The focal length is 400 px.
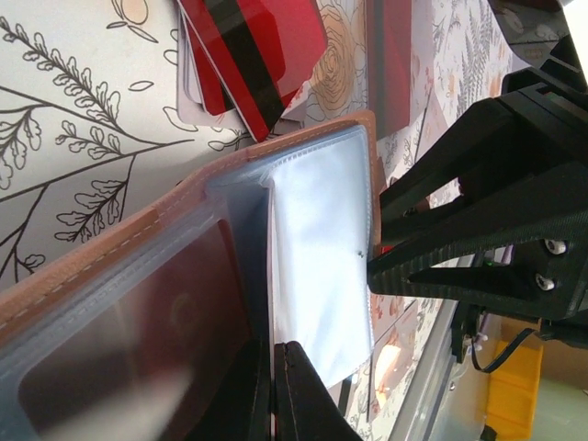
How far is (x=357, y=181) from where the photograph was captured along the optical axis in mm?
139

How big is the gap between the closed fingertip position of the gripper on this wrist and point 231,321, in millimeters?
20

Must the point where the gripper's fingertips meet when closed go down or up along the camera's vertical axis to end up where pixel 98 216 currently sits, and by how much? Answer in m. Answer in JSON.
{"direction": "up", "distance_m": 0.035}

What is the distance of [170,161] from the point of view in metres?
0.09

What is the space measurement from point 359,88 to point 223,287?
4.50 inches

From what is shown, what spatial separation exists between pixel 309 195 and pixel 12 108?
8.0 cm

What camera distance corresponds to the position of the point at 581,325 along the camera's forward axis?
1.369 ft

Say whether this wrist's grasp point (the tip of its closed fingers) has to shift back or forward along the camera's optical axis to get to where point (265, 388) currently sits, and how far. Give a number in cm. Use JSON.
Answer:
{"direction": "back", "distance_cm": 2.2}

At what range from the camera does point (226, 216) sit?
10.5 centimetres

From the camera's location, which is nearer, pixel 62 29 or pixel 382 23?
pixel 62 29

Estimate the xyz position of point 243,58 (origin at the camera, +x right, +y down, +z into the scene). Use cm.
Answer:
(-1.4, -4.4, 10.7)

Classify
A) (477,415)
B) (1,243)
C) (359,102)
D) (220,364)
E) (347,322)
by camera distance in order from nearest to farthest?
1. (1,243)
2. (220,364)
3. (347,322)
4. (359,102)
5. (477,415)

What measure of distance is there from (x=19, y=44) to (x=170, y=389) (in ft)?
0.26

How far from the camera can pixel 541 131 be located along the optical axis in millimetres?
149

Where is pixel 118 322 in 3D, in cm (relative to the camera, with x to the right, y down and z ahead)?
(-3.7, 2.1, 8.1)

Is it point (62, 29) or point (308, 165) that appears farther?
point (308, 165)

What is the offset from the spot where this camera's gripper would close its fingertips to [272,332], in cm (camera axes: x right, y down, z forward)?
(-0.1, -0.2, 1.9)

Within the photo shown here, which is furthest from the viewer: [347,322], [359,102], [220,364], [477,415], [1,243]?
[477,415]

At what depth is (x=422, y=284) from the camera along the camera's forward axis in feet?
0.53

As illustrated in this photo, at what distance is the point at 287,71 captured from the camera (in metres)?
0.12

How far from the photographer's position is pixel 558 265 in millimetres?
145

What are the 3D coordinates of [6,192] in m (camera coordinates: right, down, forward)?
(-0.050, -0.005, 0.065)

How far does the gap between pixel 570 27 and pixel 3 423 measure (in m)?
0.16

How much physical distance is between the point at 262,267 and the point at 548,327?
0.44 meters

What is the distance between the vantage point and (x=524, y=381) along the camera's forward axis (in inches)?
31.11

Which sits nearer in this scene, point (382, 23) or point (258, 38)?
point (258, 38)

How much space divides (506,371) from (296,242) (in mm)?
856
